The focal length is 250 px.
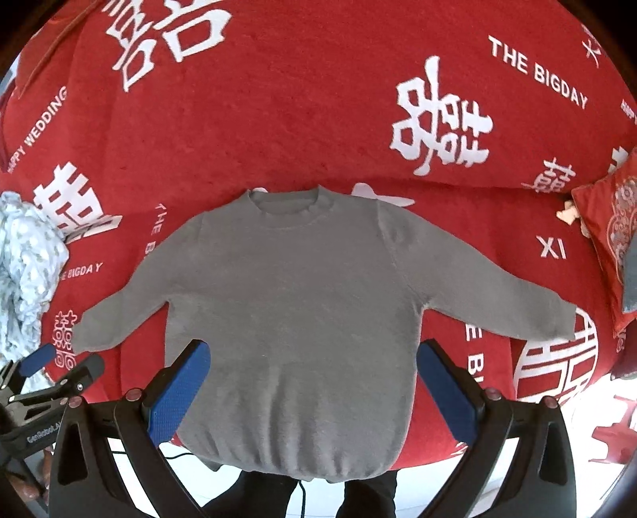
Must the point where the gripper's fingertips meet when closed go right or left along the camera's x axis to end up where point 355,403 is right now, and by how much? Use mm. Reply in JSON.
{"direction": "right", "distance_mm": 60}

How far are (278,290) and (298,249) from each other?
0.244 feet

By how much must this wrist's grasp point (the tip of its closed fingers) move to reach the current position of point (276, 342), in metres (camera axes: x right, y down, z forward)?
(-0.054, 0.068, 0.217)

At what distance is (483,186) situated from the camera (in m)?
0.40

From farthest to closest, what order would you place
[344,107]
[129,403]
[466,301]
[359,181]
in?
[359,181] → [466,301] → [344,107] → [129,403]

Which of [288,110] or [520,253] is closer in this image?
[288,110]

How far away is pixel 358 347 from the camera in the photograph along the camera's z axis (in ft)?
1.09

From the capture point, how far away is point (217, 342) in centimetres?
35.7

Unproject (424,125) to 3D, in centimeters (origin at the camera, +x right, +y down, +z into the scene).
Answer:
(17.0, -22.3, 29.6)

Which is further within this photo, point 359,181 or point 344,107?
point 359,181

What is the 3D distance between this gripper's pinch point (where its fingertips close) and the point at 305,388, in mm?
231

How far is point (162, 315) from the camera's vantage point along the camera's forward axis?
15.58 inches

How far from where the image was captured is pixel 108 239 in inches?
19.64

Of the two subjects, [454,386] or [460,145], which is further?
[460,145]

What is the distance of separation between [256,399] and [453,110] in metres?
0.53

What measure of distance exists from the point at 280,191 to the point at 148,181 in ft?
0.92

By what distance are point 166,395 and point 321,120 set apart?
0.36 m

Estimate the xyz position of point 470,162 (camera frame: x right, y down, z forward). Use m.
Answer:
(0.281, -0.193, 0.335)

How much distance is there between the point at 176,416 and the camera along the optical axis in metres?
0.08

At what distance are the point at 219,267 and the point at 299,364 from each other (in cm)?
21.3

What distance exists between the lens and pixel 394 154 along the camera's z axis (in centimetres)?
34.7

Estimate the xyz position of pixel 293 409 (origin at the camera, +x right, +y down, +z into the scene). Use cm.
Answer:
(-2.8, 19.8, 31.2)

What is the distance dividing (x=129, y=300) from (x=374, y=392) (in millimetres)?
510

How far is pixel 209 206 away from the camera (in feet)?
1.54

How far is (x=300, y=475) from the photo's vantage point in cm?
30.0

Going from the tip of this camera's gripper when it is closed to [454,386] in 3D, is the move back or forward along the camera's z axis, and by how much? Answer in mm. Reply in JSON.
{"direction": "back", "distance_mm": 54}

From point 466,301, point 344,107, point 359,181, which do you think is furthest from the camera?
point 359,181
